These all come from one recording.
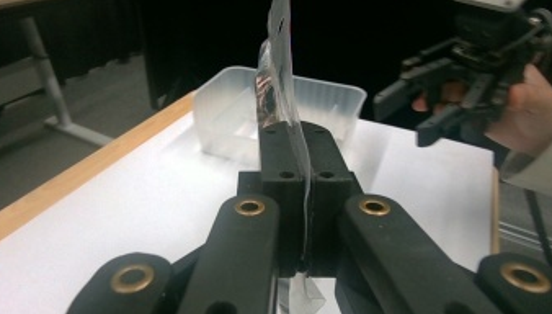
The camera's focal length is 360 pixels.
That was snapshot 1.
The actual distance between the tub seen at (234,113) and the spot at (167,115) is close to 6.5 inches.
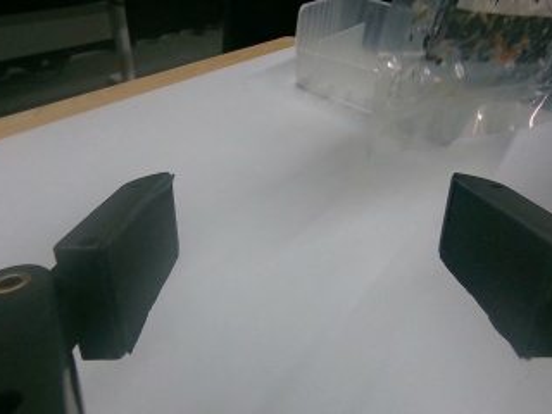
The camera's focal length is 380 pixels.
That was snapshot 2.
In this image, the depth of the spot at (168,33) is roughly 95.4 inches.
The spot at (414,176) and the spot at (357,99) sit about 5.3 inches from each other.
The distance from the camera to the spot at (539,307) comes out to 2.9 inches.
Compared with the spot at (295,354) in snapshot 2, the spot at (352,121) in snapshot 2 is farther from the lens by 8.7 inches.
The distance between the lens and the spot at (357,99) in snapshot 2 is 17.4 inches.
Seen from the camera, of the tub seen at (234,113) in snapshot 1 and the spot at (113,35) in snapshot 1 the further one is the spot at (113,35) in snapshot 1.
